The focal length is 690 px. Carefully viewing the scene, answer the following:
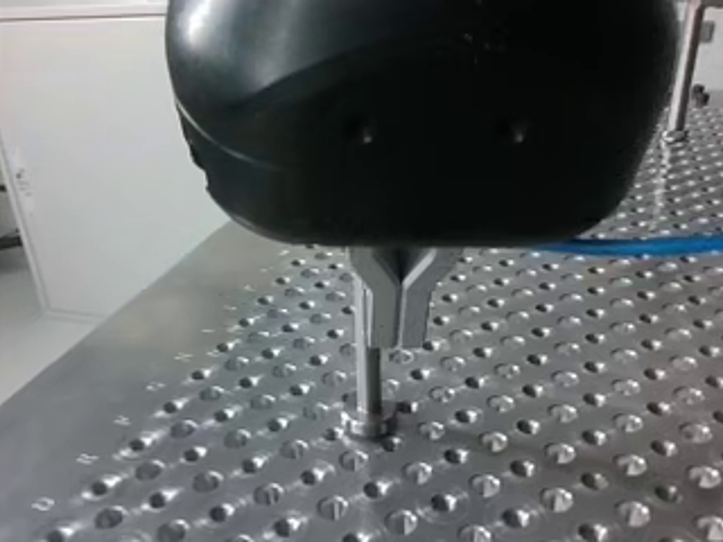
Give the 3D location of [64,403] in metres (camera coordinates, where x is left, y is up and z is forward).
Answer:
(0.107, -0.048, 0.245)

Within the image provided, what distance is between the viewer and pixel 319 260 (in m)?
0.34

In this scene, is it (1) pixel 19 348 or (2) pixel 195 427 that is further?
(1) pixel 19 348

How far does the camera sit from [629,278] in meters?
0.31

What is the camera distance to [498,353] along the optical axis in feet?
0.87

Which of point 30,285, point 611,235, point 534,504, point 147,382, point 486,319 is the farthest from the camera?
point 30,285

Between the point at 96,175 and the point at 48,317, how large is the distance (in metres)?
0.48

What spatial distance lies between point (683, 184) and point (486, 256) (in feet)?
0.52

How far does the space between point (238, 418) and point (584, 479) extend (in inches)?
4.41

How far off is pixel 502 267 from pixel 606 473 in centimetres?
13.9

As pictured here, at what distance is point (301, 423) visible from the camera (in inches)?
9.05

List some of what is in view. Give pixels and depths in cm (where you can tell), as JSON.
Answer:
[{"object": "blue cable", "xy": [672, 242]}, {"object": "white cabinet", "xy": [84, 145], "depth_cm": 144.2}]

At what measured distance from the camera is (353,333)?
281 mm

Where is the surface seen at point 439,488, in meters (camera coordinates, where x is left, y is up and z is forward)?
(-0.023, -0.064, 0.200)

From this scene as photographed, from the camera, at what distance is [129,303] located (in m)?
0.31

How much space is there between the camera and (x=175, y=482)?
0.678 feet

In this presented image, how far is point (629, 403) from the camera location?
234 mm

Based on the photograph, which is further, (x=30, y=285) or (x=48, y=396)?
(x=30, y=285)
